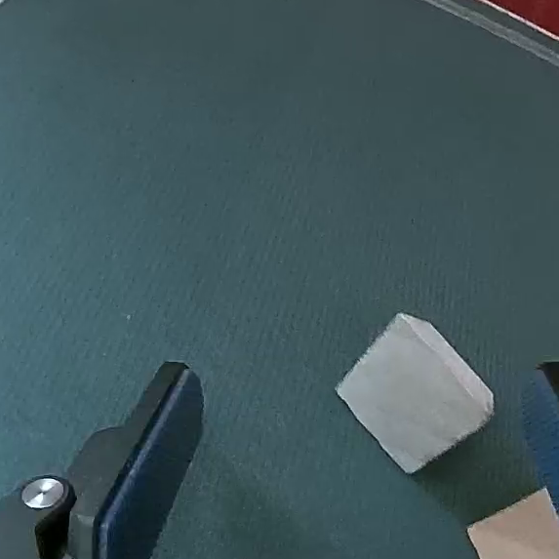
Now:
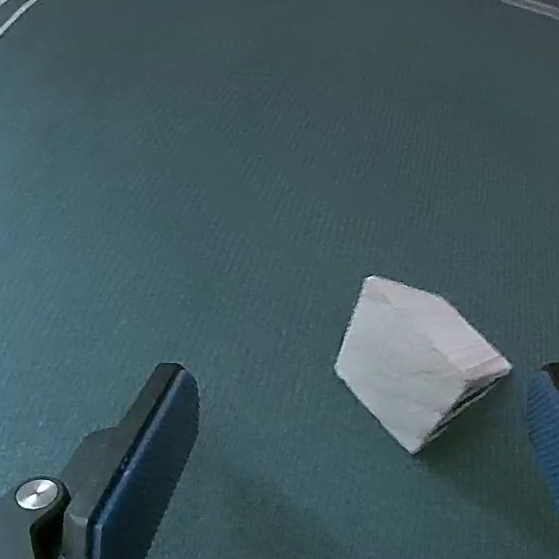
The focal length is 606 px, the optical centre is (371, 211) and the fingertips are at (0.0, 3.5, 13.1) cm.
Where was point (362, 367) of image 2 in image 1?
[367, 381]
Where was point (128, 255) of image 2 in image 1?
[130, 239]
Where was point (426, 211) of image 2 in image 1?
[423, 231]
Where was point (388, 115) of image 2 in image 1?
[390, 135]
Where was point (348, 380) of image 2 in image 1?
[348, 398]
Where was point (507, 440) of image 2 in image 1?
[493, 463]
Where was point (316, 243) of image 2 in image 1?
[319, 249]
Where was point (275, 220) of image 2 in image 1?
[280, 222]
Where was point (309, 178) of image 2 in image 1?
[314, 184]
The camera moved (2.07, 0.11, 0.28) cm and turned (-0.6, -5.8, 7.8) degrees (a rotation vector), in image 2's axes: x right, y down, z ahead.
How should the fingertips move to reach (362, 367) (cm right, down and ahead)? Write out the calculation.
In image 1: (367, 381)
Lens distortion: small
With the camera's turn undone = (367, 381) rotated by (0.6, 5.8, -7.8) degrees = (451, 370)
Disparity in x = 451 - 362 = 89 px
Pixels from centre = 451 - 371 = 80 px
Depth = (focal length * move right - pixels from centre * move ahead) / disparity = (606 * 2.07 - 80 * 0.28) / 89 = (1254.42 - 22.4) / 89 = 1232.02 / 89 = 13.8 cm
Right of the camera = (x - centre x) * depth / focal length = (362 - 371) * 13.8 / 606 = -0.2 cm
Down from the camera = (y - centre y) * depth / focal length = (367 - 211) * 13.8 / 606 = 3.6 cm
From the fingertips = (right, down, depth) - fingertips = (-0.2, 3.6, 13.8) - (0.0, 3.5, 13.1) = (-0.2, 0.1, 0.7) cm
If I closed now, would that point be between the fingertips? maybe
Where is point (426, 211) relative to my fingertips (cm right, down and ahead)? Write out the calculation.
In image 1: (423, 231)
Lens distortion: small
With the camera's turn undone = (423, 231) rotated by (0.6, 5.8, -7.8) degrees = (487, 213)
Disparity in x = 487 - 426 = 61 px
Pixels from centre = 487 - 371 = 116 px
Depth = (focal length * move right - pixels from centre * move ahead) / disparity = (606 * 2.07 - 116 * 0.28) / 61 = (1254.42 - 32.48) / 61 = 1221.94 / 61 = 20.0 cm
Right of the camera = (x - centre x) * depth / focal length = (426 - 371) * 20.0 / 606 = 1.8 cm
Down from the camera = (y - centre y) * depth / focal length = (211 - 211) * 20.0 / 606 = 0.0 cm
From the fingertips = (right, down, depth) - fingertips = (1.8, 0.0, 20.0) - (0.0, 3.5, 13.1) = (1.8, -3.5, 6.9) cm
If I closed now, would that point be between the fingertips? no
